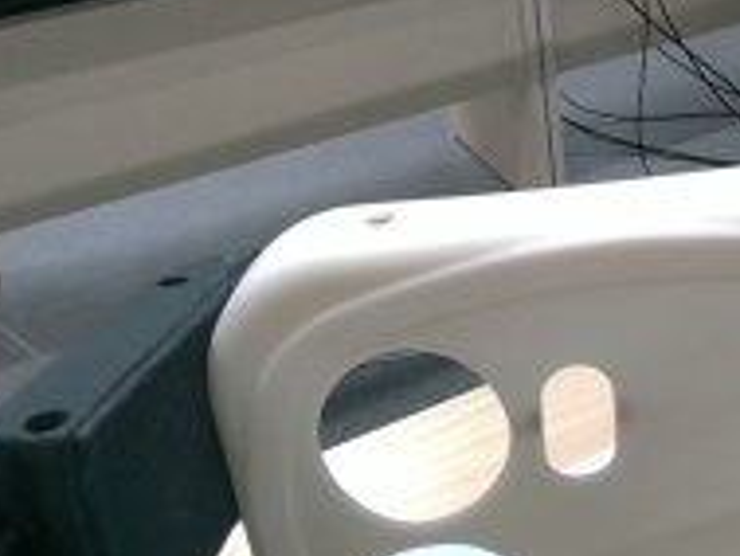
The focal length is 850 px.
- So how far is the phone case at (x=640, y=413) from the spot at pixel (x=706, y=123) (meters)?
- 2.160 metres
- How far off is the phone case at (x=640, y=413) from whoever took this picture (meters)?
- 0.079 metres
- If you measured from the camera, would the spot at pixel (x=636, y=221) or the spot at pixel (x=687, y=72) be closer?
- The spot at pixel (x=636, y=221)
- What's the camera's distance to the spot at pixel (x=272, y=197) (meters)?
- 2.226 metres
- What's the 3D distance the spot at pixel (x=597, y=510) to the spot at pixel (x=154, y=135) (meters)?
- 1.535 metres
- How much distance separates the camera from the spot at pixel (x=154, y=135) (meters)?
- 1.546 metres
